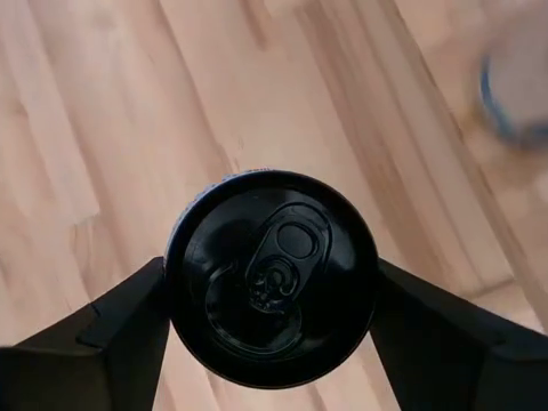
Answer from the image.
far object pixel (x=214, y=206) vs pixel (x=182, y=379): Pixel (x=182, y=379).
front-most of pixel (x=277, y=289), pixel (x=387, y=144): Pixel (x=277, y=289).
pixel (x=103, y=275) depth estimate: 361mm.
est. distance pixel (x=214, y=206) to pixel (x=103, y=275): 317mm.
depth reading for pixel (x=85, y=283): 363mm.
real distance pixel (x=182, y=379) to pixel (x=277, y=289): 306mm.
